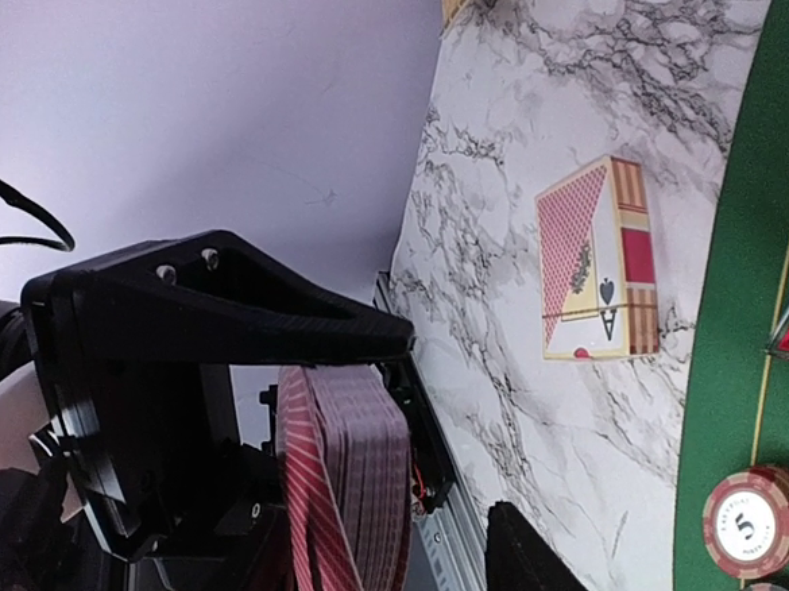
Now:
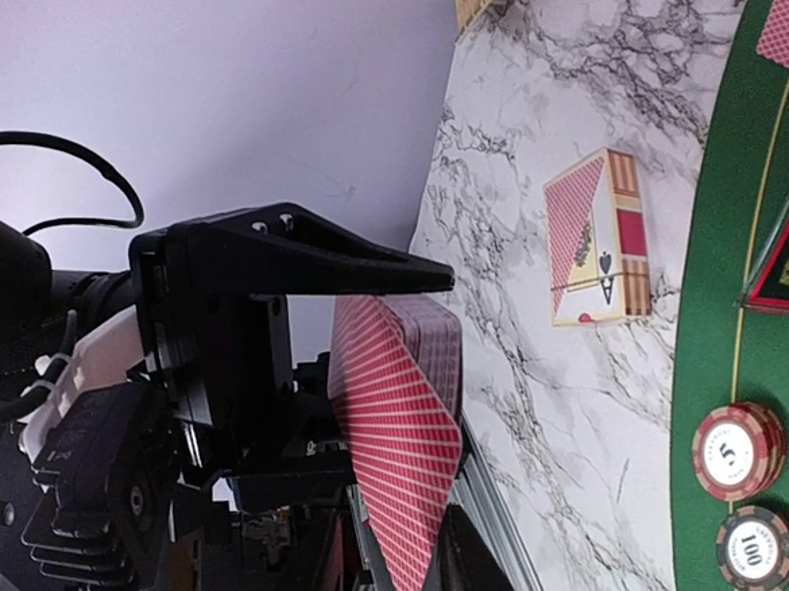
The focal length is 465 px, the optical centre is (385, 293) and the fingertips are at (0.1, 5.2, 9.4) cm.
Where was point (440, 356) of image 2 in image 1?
[378, 469]
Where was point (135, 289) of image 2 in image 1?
[32, 343]
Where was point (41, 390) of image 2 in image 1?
out of view
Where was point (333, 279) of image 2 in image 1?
[252, 346]
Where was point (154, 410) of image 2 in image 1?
[30, 512]
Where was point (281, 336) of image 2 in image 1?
[218, 386]
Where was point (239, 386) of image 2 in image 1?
[165, 449]
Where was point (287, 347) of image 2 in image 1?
[228, 396]
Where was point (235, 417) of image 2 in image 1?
[161, 484]
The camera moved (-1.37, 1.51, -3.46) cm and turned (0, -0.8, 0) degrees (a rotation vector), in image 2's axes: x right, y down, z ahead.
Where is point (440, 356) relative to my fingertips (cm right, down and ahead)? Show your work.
Match in image 1: (378, 469)
Lens distortion: small
Without the rotation = (378, 469) rotated by (0, 0.8, 0) degrees = (384, 469)
Parallax in y = 469 - 356 = 113 px
Pixels from centre = 469 - 293 = 176 px
Depth = (focal length · move down - pixels from centre · move ahead) / parallax = (465 · 1.51 - 176 · (-3.46)) / 113 = (702.15 - (-608.96)) / 113 = 1311.11 / 113 = 11.6 cm
Right of the camera = (x - centre x) · depth / focal length = (440 - 385) · 11.6 / 465 = 1.4 cm
Down from the camera = (y - centre y) · depth / focal length = (356 - 293) · 11.6 / 465 = 1.6 cm
Offset = (right, down, depth) - fingertips = (1.4, 1.6, 11.6) - (0.1, 5.2, 9.4) = (1.3, -3.6, 2.2) cm
Would closing now pinch that exact spot? no
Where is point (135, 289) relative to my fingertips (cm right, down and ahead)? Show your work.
Match in image 1: (32, 343)
Lens distortion: too large to triangulate
Depth by eye ≈ 13.9 cm
Right of the camera ≈ -8.3 cm
Down from the camera ≈ -0.1 cm
Offset = (right, down, depth) - fingertips = (-8.3, -0.1, 13.9) - (0.1, 5.2, 9.4) = (-8.4, -5.3, 4.5) cm
Would closing now pinch that exact spot? no
